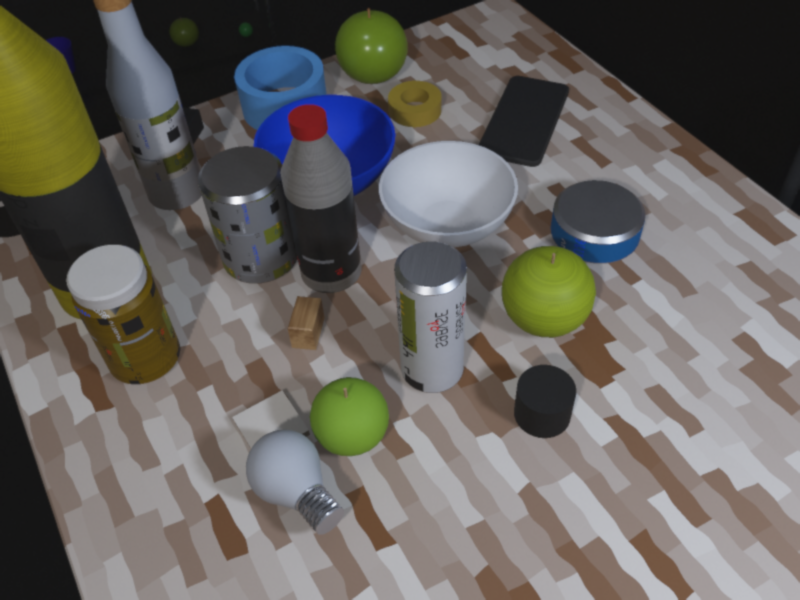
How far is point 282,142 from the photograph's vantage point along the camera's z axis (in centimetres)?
86.1

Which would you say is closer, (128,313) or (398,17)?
(128,313)

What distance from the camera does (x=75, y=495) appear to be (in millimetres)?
637

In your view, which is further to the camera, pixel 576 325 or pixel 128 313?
pixel 576 325

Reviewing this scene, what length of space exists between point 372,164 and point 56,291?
332mm

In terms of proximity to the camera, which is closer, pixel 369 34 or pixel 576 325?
pixel 576 325

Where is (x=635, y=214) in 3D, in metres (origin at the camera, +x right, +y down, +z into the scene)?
(0.218, -0.079, 0.759)

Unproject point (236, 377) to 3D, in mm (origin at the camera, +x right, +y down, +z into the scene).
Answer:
(-140, 66, 702)

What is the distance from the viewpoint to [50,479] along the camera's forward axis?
0.65m

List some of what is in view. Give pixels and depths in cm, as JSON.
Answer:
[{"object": "bottle", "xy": [320, 203], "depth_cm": 67.2}, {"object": "cylinder", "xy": [544, 401], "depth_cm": 63.2}]

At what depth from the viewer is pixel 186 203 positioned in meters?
0.84

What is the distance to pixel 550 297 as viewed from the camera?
2.177ft

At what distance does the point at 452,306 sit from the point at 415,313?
2.8 centimetres

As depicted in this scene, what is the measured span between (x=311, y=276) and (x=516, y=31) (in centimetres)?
47.5

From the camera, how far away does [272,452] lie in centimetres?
59.1

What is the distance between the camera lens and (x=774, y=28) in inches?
91.89

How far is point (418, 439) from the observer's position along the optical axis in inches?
25.83

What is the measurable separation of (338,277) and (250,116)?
269mm
